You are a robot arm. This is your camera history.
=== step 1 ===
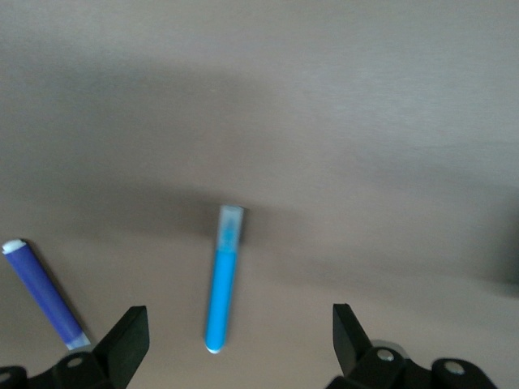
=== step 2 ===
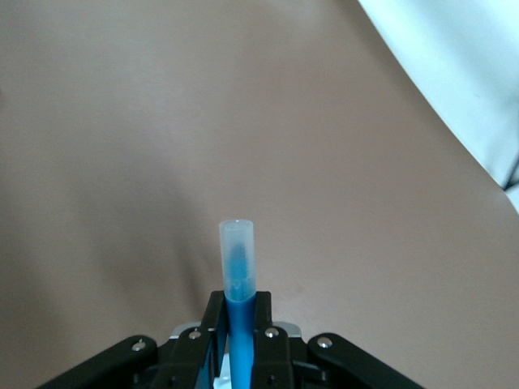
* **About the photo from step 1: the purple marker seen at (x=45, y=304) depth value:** 251 mm
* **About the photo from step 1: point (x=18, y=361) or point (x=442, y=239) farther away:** Point (x=18, y=361)
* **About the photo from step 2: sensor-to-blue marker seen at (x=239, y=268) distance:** 138 mm
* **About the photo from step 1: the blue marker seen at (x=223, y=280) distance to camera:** 243 mm
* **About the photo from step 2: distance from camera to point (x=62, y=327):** 309 mm
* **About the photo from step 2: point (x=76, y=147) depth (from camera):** 362 mm
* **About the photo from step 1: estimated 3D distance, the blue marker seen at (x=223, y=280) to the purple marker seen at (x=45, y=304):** 147 mm
